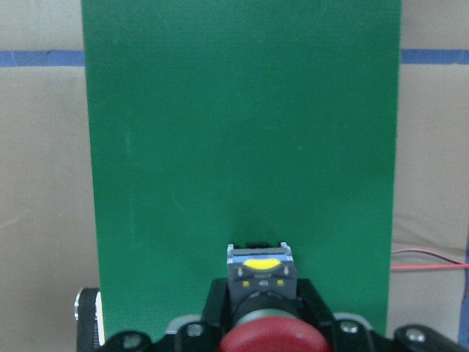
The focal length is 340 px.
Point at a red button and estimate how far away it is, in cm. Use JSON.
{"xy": [272, 339], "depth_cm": 11.4}
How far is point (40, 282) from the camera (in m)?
0.248
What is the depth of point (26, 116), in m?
0.232
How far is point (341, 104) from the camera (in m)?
0.165
